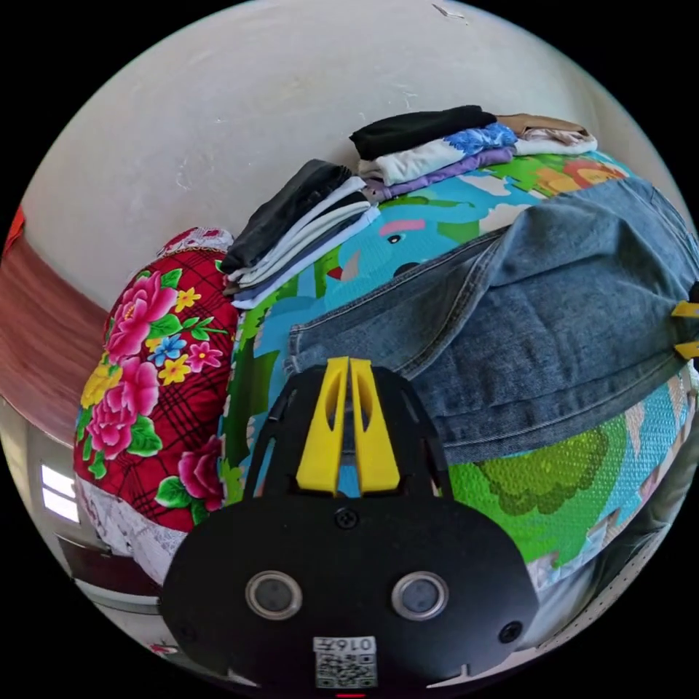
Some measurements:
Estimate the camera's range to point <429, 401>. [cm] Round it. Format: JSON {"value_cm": 21}
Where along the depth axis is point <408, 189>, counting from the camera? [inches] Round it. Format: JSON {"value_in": 17}
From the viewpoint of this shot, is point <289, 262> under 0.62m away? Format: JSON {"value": true}
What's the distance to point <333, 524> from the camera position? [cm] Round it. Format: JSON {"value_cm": 4}
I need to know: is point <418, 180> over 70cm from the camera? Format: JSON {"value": false}
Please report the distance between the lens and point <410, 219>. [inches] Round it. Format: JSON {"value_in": 15}
